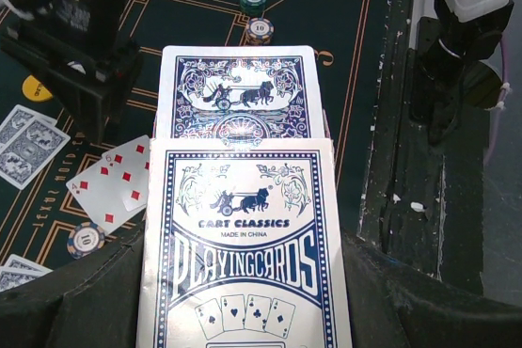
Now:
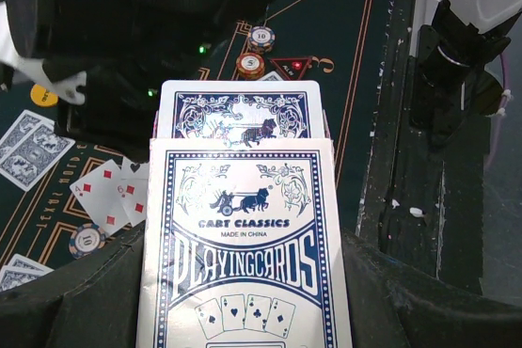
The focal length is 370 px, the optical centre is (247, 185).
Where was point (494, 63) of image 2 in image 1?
[494, 56]
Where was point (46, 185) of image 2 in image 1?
[41, 183]
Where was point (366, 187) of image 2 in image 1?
[367, 182]
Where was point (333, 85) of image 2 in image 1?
[333, 78]
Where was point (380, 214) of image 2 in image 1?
[381, 209]
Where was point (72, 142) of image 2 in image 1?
[68, 138]
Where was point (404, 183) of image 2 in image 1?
[405, 178]
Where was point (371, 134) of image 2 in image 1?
[372, 128]
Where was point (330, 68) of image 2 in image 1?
[330, 60]
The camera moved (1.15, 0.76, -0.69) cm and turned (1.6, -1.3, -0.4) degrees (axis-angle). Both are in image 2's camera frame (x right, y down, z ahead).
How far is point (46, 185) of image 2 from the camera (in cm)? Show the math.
In image 1: (41, 183)
Lens distortion: small
Without the rotation = (41, 183) rotated by (-1.6, 1.3, 0.4) degrees = (52, 192)
Disparity in y = 192 - 185 = 7 px, too small to triangulate
Depth: about 46.3 cm
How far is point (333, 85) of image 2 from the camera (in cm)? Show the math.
In image 1: (333, 78)
Lens distortion: small
Without the rotation = (333, 78) rotated by (-1.6, 1.3, 0.4) degrees = (342, 89)
Disparity in x = 342 - 333 = 9 px, too small to triangulate
Depth: about 54.6 cm
